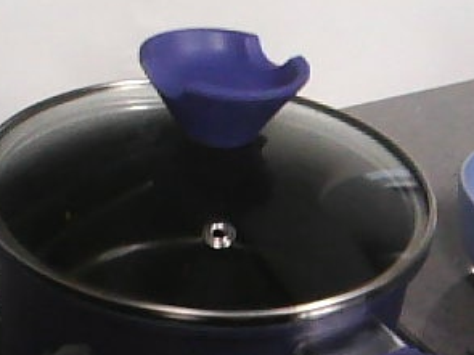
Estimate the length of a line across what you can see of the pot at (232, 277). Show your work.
True size ~ 15.3 cm
Opposite edges: (1, 297), (432, 226)
Size in pixels = sqrt((432 - 1)**2 + (297 - 226)**2) = 437 px
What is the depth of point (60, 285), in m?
0.24
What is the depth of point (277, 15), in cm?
61.6
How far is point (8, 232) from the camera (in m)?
0.26
